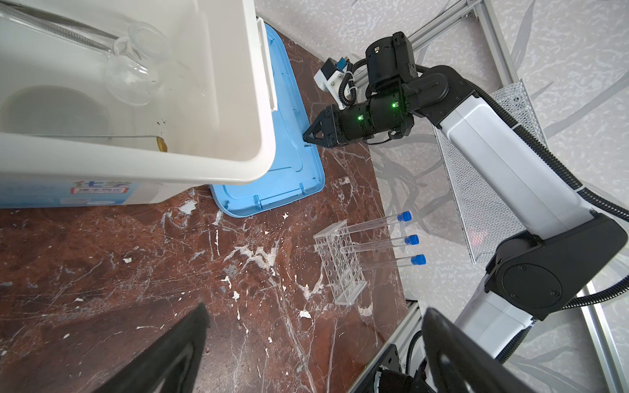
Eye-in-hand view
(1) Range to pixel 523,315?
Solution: 28 cm.
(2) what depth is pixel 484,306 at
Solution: 30 cm.
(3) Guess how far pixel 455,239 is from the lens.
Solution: 64 cm.
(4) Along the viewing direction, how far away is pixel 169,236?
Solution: 25 cm.
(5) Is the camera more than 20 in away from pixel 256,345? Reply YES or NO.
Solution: NO.
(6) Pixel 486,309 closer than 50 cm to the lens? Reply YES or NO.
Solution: YES.
